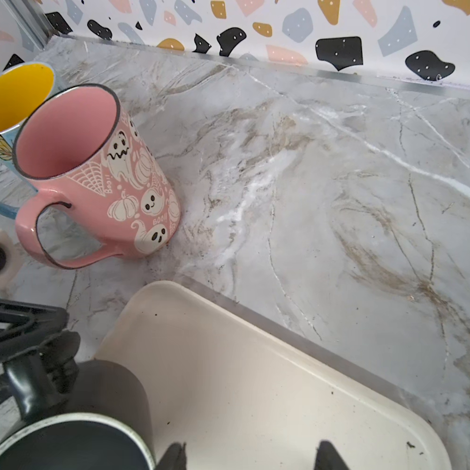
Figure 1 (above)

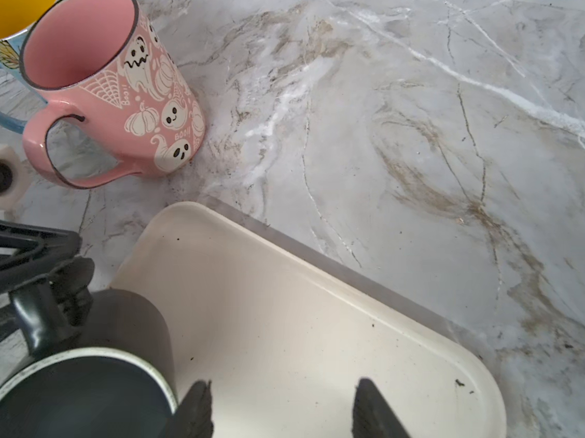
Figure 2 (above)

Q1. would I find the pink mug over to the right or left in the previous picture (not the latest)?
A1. left

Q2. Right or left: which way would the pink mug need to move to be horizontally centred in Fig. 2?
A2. right

